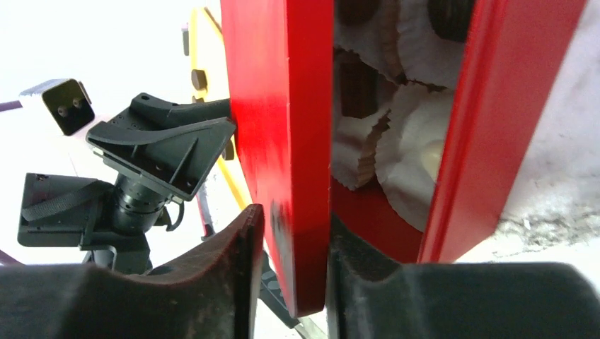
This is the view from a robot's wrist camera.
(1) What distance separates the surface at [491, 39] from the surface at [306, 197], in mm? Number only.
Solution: 73
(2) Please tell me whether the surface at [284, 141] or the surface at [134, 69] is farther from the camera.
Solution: surface at [134, 69]
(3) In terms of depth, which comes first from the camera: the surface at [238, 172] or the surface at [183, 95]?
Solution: surface at [238, 172]
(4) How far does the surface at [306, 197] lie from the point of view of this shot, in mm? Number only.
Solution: 93
